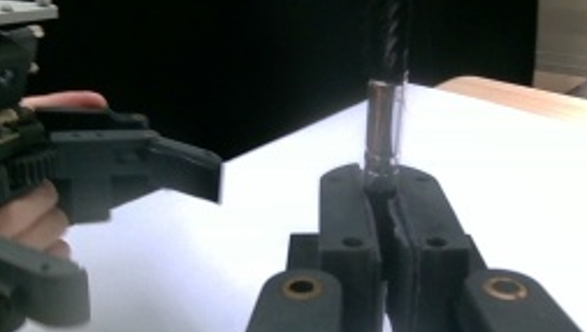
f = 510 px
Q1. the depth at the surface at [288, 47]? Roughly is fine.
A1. 1404 mm

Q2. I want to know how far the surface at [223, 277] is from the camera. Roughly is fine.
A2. 373 mm

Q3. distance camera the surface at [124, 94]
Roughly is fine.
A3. 1202 mm

